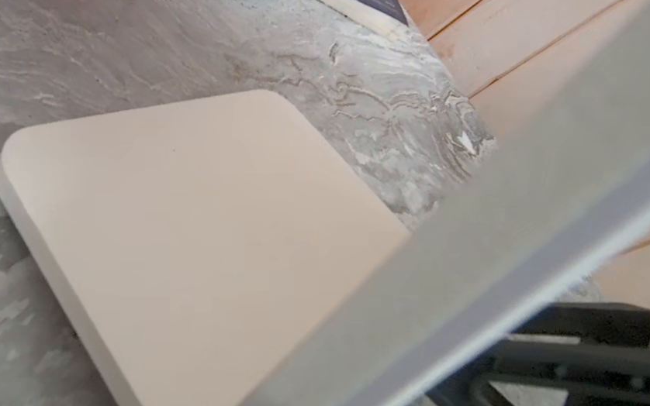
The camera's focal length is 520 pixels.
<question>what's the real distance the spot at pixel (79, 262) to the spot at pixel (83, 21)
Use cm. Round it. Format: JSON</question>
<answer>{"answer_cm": 9}</answer>
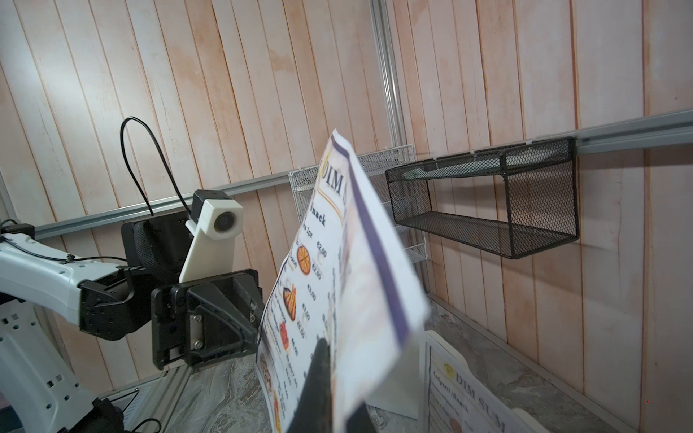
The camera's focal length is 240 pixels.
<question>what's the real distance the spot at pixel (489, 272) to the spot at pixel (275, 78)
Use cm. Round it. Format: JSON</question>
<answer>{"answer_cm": 71}</answer>
